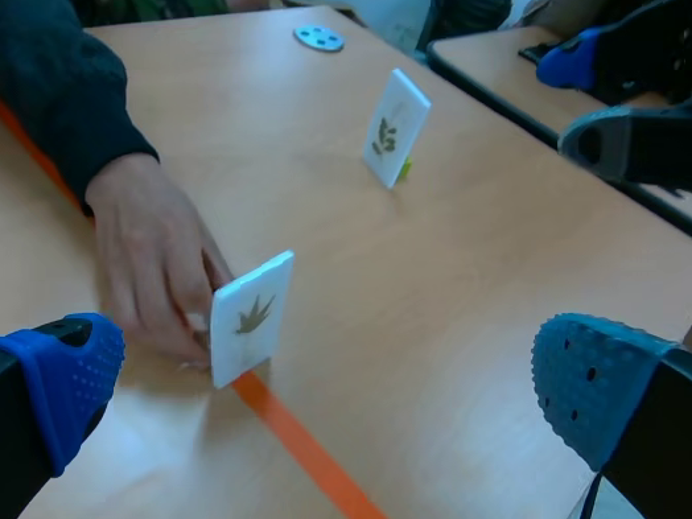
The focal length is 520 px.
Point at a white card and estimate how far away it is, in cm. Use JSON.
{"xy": [402, 114], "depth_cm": 50.4}
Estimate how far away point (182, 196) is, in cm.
36.2
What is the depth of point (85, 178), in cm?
37.3
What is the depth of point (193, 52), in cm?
62.1
